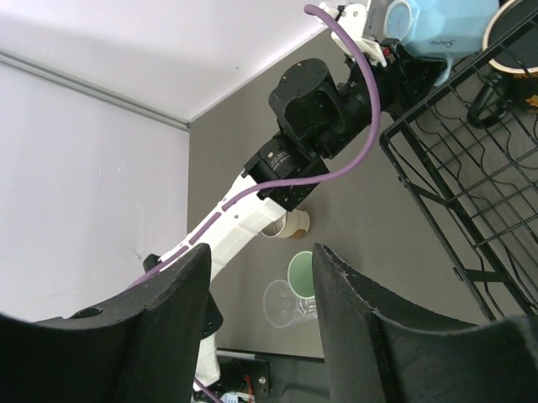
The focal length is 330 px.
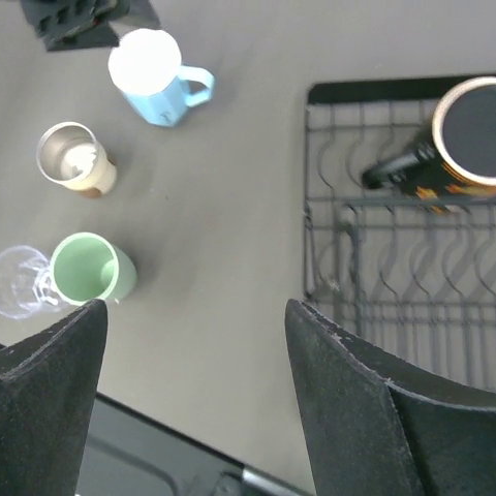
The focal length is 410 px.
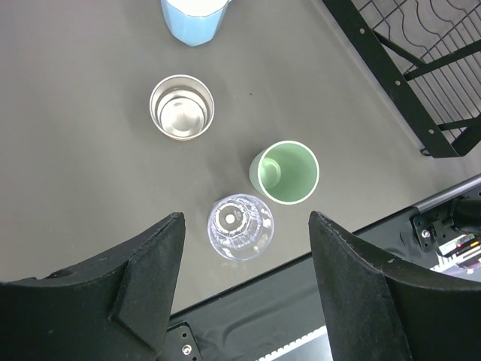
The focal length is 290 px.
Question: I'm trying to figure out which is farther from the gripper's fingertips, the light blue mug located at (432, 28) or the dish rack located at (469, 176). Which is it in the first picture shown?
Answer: The dish rack.

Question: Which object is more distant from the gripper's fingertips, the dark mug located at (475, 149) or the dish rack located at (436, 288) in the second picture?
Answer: The dish rack.

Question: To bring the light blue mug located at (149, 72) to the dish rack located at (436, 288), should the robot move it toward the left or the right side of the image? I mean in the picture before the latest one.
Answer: Right.

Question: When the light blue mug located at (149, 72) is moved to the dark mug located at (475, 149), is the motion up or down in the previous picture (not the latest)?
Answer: Down.

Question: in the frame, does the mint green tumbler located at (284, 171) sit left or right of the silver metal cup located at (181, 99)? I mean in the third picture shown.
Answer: Right.

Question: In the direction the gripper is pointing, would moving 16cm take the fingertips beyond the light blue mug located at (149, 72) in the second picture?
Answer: No.

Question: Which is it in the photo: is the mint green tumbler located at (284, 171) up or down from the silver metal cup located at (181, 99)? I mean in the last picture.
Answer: Down.

